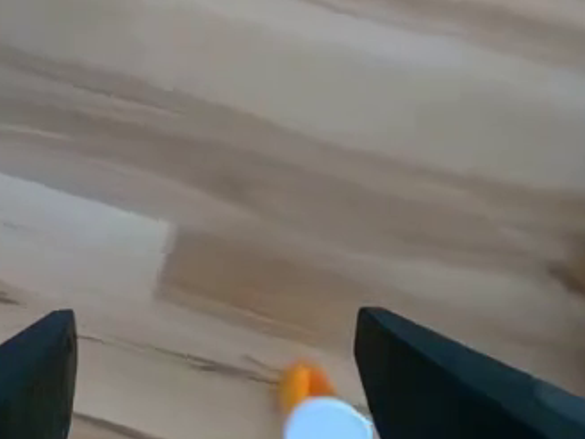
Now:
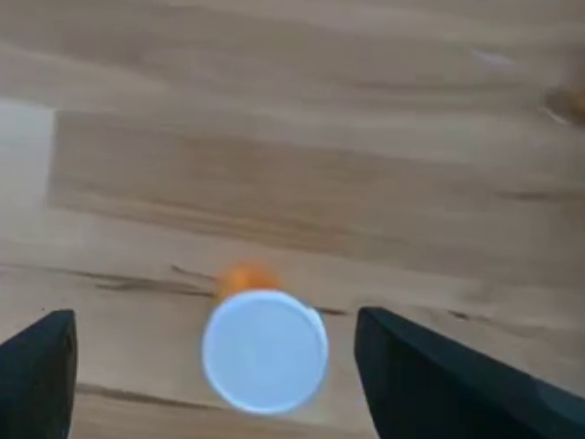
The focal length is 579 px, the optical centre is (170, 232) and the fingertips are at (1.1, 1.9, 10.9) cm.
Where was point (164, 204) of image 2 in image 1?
[246, 308]
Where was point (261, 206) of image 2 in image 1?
[322, 320]
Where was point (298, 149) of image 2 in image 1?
[354, 280]
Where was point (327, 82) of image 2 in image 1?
[380, 233]
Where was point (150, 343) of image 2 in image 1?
[225, 416]
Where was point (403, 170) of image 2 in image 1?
[434, 308]
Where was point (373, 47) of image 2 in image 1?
[417, 211]
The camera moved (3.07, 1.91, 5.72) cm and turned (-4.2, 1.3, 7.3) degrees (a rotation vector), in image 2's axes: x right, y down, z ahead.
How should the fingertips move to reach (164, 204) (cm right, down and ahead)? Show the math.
Same point in image 1: (246, 308)
Lens distortion: small
Corrected for the turn = (246, 308) rotated by (4.2, -1.3, -7.3) degrees = (239, 256)
Shift in x = 239 - 164 = 75 px
Pixels from centre = 239 - 170 = 69 px
Depth = (focal length · move right - pixels from centre · move ahead) / shift = (579 · 3.07 - 69 · 5.72) / 75 = (1777.53 - 394.68) / 75 = 1382.85 / 75 = 18.4 cm
Right of the camera = (x - centre x) · depth / focal length = (164 - 170) · 18.4 / 579 = -0.2 cm
Down from the camera = (y - centre y) · depth / focal length = (204 - 232) · 18.4 / 579 = -0.9 cm
Offset = (right, down, depth) - fingertips = (-0.2, -0.9, 18.4) - (1.1, 1.9, 10.9) = (-1.3, -2.8, 7.5) cm
Between the fingers? no
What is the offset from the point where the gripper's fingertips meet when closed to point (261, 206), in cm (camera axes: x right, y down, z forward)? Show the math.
Same point in image 1: (322, 320)
Lens distortion: small
Corrected for the turn = (322, 320) rotated by (4.2, -1.3, -7.3) degrees = (314, 258)
Shift in x = 314 - 261 = 53 px
Pixels from centre = 314 - 170 = 144 px
Depth = (focal length · move right - pixels from centre · move ahead) / shift = (579 · 3.07 - 144 · 5.72) / 53 = (1777.53 - 823.68) / 53 = 953.85 / 53 = 18.0 cm
Right of the camera = (x - centre x) · depth / focal length = (261 - 170) · 18.0 / 579 = 2.8 cm
Down from the camera = (y - centre y) · depth / focal length = (206 - 232) · 18.0 / 579 = -0.8 cm
Offset = (right, down, depth) - fingertips = (2.8, -0.8, 18.0) - (1.1, 1.9, 10.9) = (1.7, -2.7, 7.1) cm
Between the fingers? no
